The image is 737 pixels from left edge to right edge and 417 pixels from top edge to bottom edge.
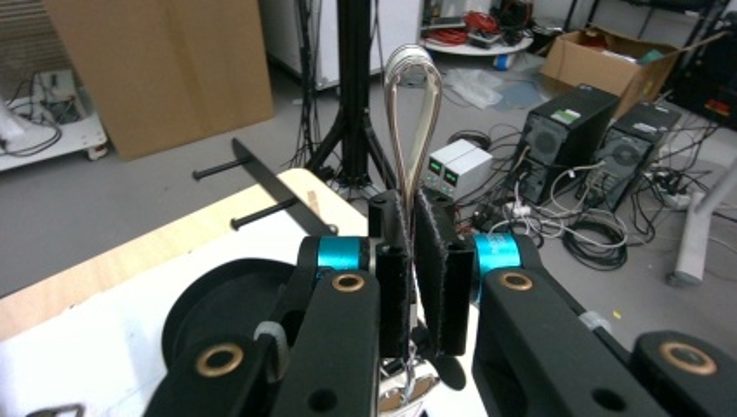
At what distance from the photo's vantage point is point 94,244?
4.221 ft

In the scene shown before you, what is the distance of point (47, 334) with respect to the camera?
0.378 meters

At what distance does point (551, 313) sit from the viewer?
0.059 m

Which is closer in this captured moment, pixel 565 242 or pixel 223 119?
pixel 565 242

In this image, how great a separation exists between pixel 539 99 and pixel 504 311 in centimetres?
242.0

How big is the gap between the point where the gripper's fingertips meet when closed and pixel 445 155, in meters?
1.396

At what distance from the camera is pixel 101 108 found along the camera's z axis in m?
1.478

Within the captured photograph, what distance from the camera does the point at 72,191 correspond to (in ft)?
4.888

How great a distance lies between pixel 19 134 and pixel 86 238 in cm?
72.8

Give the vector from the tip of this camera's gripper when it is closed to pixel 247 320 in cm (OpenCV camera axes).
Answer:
(-13.3, 11.0, 27.7)

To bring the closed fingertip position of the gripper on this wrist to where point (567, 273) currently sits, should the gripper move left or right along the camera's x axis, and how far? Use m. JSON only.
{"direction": "right", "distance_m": 0.655}

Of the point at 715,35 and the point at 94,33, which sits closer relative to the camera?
the point at 94,33

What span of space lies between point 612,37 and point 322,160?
1941 millimetres

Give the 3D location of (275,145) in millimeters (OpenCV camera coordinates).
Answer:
(-439, -299, 1794)

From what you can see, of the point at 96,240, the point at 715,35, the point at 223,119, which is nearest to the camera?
the point at 96,240

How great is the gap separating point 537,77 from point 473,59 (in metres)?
0.449

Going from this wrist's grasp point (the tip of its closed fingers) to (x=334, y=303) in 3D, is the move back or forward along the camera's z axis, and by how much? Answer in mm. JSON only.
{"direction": "back", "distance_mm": 49}

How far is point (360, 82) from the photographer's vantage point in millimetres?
1253

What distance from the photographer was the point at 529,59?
8.622 feet

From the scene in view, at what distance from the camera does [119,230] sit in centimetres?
133.9

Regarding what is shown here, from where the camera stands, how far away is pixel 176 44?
1511 mm

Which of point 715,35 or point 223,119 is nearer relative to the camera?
point 223,119

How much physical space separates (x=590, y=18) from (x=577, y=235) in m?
1.976

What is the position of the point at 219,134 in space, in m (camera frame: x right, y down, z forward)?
(-0.717, -0.355, 1.825)

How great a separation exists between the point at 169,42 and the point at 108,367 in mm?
1495

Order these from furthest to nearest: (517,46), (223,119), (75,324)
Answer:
(517,46) > (223,119) > (75,324)

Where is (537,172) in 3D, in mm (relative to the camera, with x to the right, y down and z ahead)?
(638, -132, 1416)
